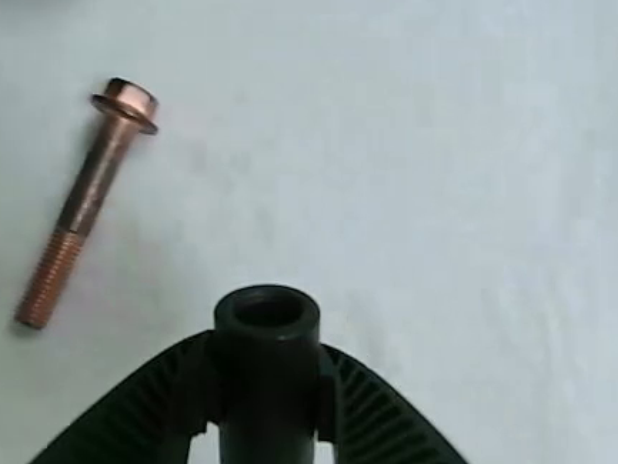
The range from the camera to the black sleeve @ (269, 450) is 126 mm.
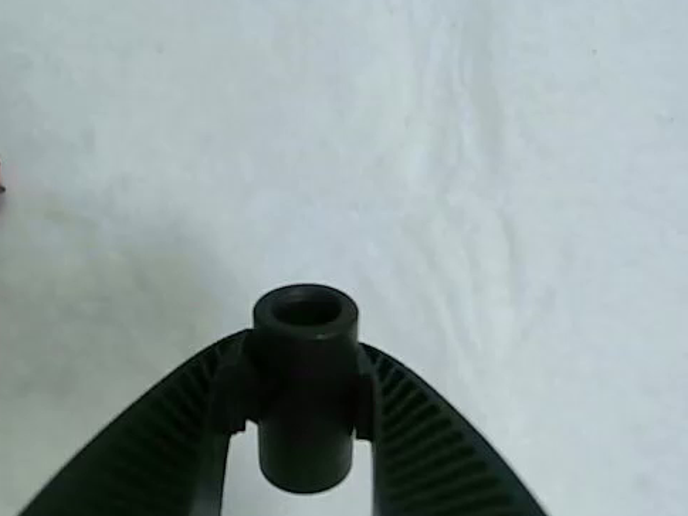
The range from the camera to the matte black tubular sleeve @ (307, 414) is 125 mm.
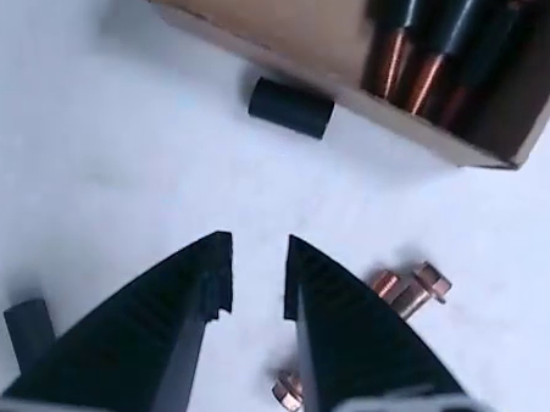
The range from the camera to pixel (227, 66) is 235 mm.
